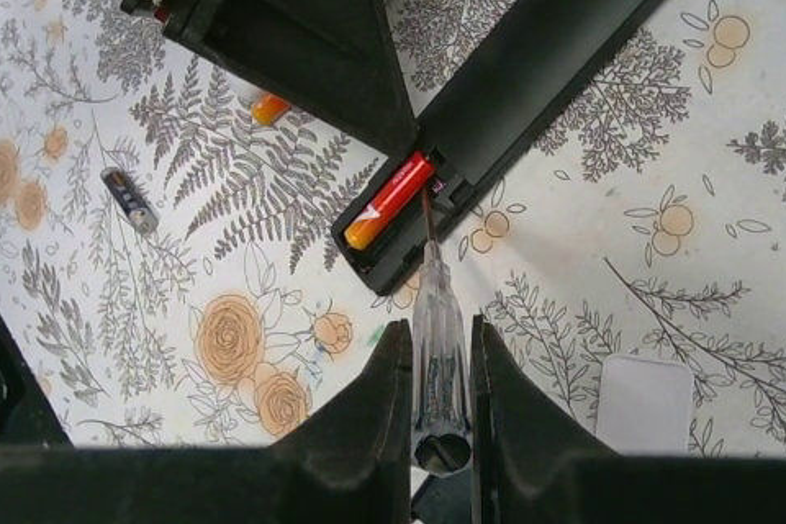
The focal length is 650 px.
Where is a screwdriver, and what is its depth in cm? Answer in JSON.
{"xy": [441, 433], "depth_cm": 11.9}
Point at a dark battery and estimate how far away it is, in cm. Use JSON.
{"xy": [131, 200], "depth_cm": 30.9}
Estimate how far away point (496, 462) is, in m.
0.077
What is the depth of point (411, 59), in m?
0.249
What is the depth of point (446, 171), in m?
0.224
